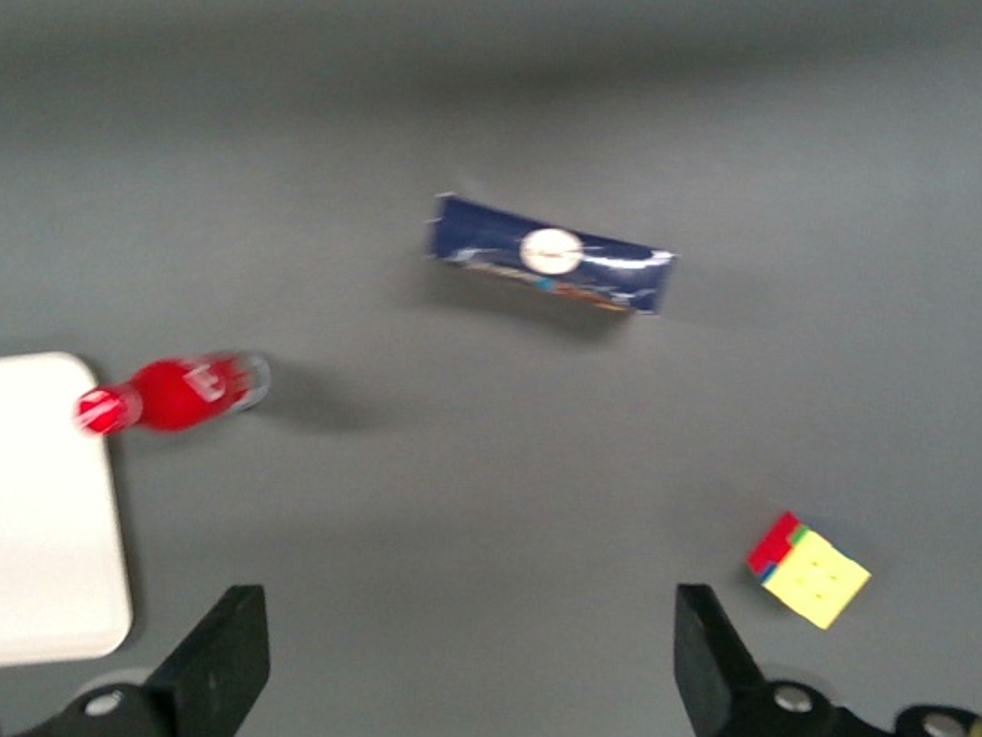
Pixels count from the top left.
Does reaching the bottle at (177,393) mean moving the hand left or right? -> Left.
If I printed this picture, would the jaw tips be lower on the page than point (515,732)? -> No.
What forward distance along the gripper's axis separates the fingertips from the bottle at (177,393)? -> 31.0 centimetres.
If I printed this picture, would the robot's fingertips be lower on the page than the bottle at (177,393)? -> Yes.
